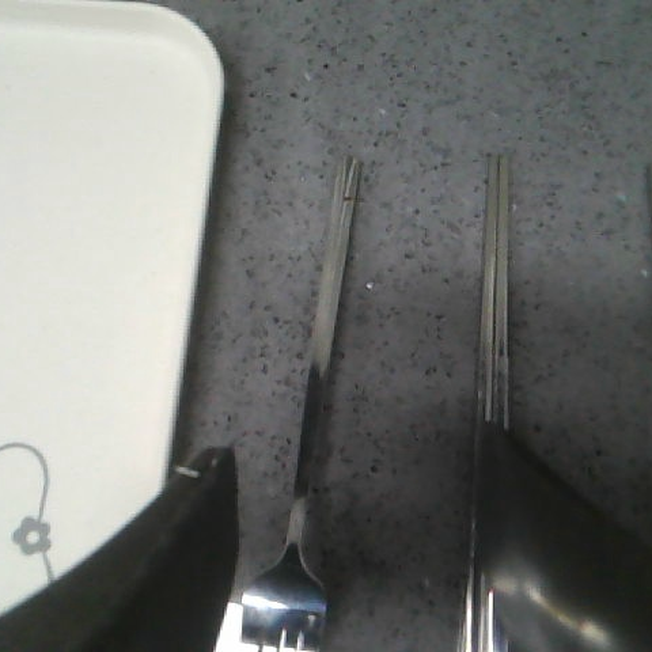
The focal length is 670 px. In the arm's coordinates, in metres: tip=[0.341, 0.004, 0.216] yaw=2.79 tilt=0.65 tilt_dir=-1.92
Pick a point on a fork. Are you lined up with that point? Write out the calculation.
Fork: pixel (285, 601)
Going straight down, the gripper lands at: (367, 501)
Offset right in the picture ≈ -0.025 m
Offset up in the picture ≈ -0.028 m
Picture right, in the arm's axes = (cos(yaw), sin(yaw)) = (cos(2.79), sin(2.79)) = (-0.939, 0.344)
Picture up, in the arm's axes = (-sin(yaw), cos(yaw)) = (-0.344, -0.939)
Move = offset right * picture right + offset up * picture up = -0.025 * (-0.939, 0.344) + (-0.028) * (-0.344, -0.939) = (0.033, 0.018) m
Goal = tip + move = (0.341, 0.004) + (0.033, 0.018) = (0.374, 0.022) m
Length of the move = sqrt(0.033^2 + 0.018^2) = 0.038 m
Lined up (within 0.02 m)? 0.038 >= 0.02, so no
